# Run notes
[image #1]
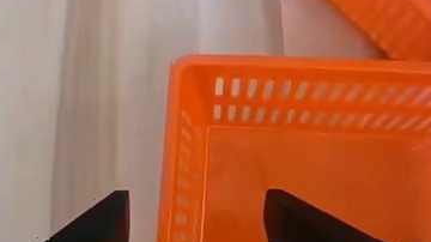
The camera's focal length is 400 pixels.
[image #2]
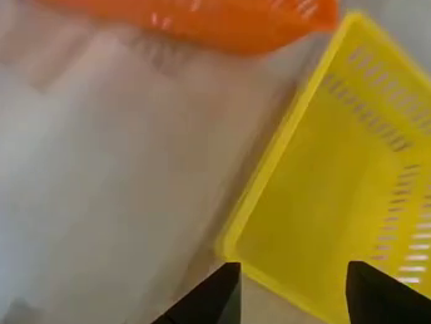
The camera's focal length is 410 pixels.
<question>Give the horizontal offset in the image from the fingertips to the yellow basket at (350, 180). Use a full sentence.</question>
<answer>Measured sideways from the fingers, the position of the yellow basket at (350, 180) is 0.044 metres right.</answer>
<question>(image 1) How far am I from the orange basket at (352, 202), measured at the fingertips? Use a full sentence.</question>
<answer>Measured at the fingertips, my distance to the orange basket at (352, 202) is 0.113 metres.</answer>
